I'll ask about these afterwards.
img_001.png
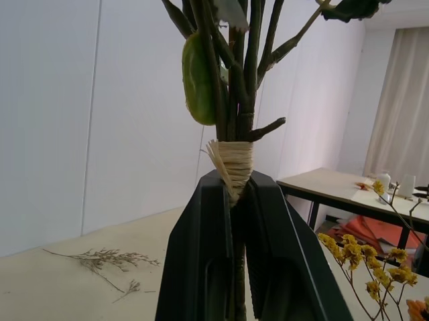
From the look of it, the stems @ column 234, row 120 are 0.082 m from the camera.
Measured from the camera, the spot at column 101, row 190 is 0.580 m away.
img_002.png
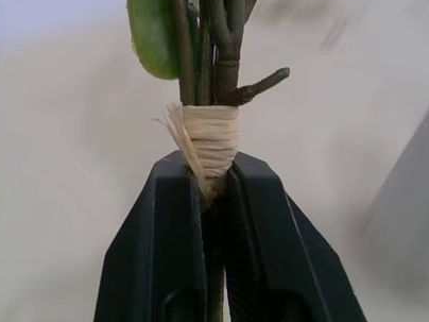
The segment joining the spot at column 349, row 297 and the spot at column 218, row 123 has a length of 0.039 m.
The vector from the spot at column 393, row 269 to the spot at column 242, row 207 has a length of 0.214 m.
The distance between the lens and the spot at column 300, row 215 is 0.075 m.
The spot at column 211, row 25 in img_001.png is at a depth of 0.082 m.
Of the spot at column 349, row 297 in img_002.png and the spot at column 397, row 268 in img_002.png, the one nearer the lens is the spot at column 349, row 297 in img_002.png.
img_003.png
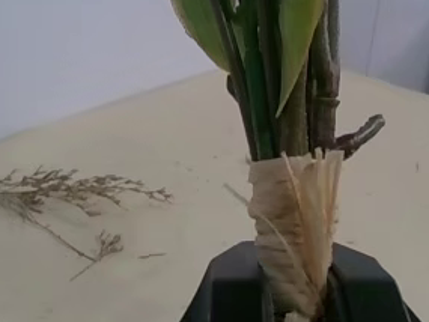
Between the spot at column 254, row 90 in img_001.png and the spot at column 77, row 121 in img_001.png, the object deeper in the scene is the spot at column 77, row 121 in img_001.png.
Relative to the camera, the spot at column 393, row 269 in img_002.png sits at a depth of 0.255 m.
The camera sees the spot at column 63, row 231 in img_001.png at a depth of 0.527 m.
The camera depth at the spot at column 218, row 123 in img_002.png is 0.085 m.
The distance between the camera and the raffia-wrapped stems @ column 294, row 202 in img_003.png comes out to 0.077 m.
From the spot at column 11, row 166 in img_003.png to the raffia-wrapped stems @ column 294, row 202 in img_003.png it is 0.491 m.
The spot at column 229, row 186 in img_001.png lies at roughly 0.082 m from the camera.
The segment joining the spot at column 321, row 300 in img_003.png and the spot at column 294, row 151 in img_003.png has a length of 0.021 m.
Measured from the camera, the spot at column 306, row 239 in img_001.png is 0.063 m away.
